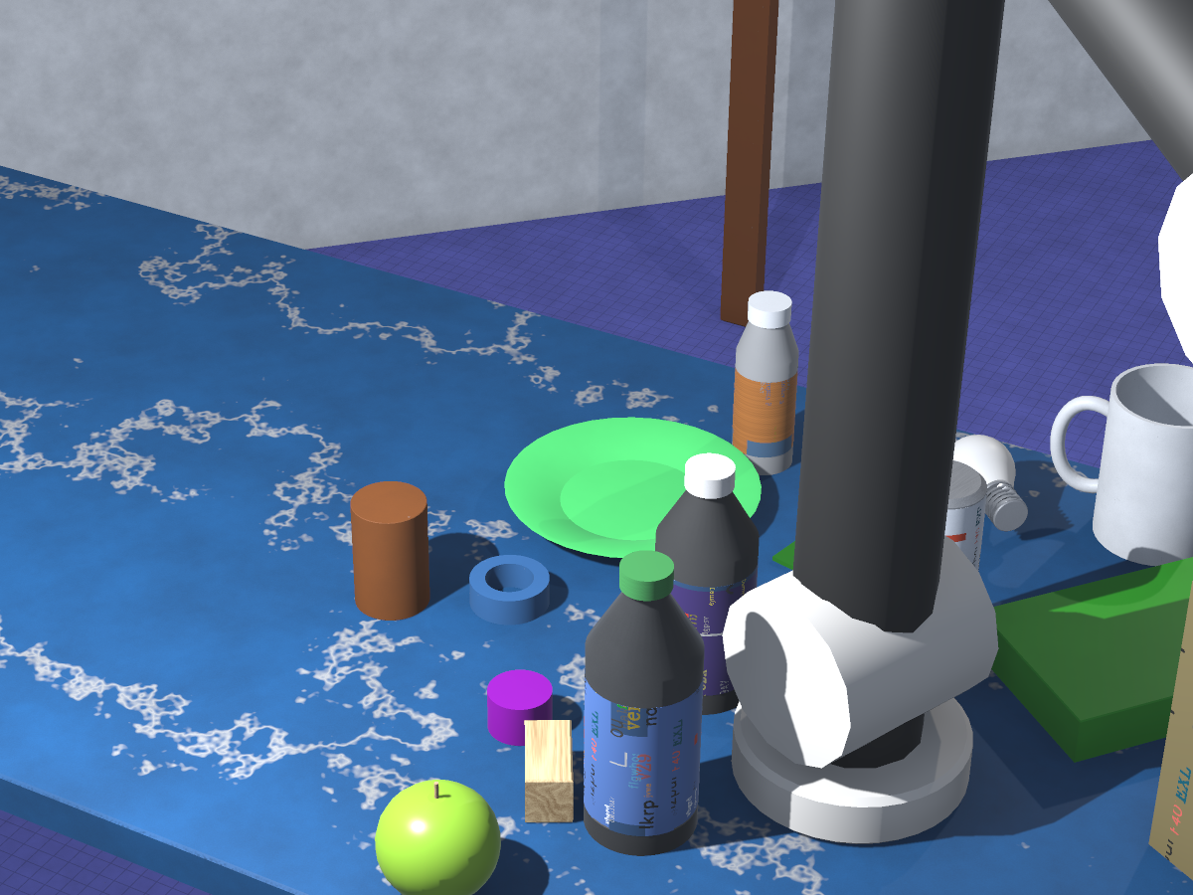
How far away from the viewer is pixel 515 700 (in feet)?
5.08

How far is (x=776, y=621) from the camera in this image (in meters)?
1.44

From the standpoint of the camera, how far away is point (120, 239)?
2.10 m

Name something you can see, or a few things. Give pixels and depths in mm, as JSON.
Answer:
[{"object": "bulb", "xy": [997, 477], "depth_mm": 1741}]

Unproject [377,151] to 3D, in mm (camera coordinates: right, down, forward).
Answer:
(-337, -454, 3931)

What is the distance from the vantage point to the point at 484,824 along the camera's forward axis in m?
1.41

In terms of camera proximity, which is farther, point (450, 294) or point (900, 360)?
point (450, 294)

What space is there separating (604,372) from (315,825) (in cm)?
54.6

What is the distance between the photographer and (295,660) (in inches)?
63.96

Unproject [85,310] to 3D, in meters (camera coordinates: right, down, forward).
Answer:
(-0.399, -0.107, 2.001)

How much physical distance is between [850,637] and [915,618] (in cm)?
4.3

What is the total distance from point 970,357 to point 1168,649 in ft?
7.08

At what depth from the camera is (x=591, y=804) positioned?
4.834 feet

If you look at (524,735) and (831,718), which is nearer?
(831,718)

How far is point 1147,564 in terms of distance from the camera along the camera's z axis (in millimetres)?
1724

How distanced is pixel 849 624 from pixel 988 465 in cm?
35.4

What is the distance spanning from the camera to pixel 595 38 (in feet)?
12.92

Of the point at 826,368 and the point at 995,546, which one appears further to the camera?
the point at 995,546
